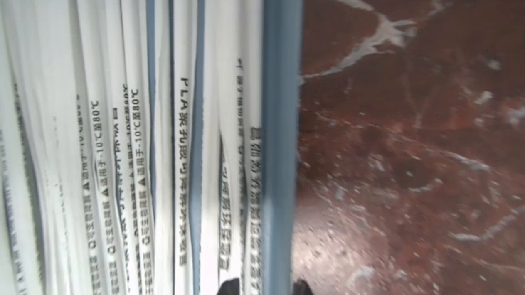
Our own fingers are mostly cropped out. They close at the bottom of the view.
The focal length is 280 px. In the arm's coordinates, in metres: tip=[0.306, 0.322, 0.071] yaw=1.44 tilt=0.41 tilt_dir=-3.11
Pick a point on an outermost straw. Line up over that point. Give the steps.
Outermost straw: at (252, 190)
Spot straight below the gripper: (271, 230)
Gap right in the image: about -0.011 m
Gap up in the image: about 0.021 m
Image right, in the arm's axes = (cos(yaw), sin(yaw)) = (cos(1.44), sin(1.44)) = (0.130, 0.991)
Image up, in the arm's axes = (-sin(yaw), cos(yaw)) = (-0.991, 0.130)
Move = gap right * image right + gap up * image up = -0.011 * (0.130, 0.991) + 0.021 * (-0.991, 0.130) = (-0.022, -0.008) m
Goal = tip + move = (0.306, 0.322) + (-0.022, -0.008) = (0.284, 0.314) m
Length of the move = sqrt((-0.022)^2 + (-0.008)^2) = 0.023 m
Lined up before the move (within 0.02 m)? 0.023 >= 0.02, so no
